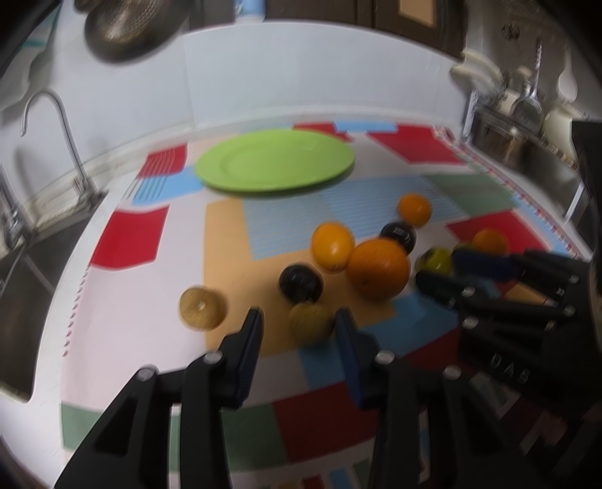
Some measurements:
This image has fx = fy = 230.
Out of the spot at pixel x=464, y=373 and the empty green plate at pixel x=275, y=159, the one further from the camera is the empty green plate at pixel x=275, y=159.
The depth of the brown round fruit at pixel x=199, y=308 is 5.0 inches.
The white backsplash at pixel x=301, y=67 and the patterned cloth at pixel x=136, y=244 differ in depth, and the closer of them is the patterned cloth.
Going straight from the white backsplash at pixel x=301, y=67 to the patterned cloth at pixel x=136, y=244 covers 16.2 inches.
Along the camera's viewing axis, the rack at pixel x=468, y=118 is 17.1 inches out.
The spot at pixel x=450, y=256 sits 5.9 inches from the camera.
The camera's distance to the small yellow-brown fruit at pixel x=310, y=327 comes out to 4.7 inches.
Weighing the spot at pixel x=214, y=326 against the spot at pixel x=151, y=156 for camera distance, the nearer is the spot at pixel x=214, y=326.
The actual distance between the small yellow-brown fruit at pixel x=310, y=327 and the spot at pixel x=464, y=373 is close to 4.3 inches.
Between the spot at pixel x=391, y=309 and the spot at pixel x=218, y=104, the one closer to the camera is the spot at pixel x=391, y=309.
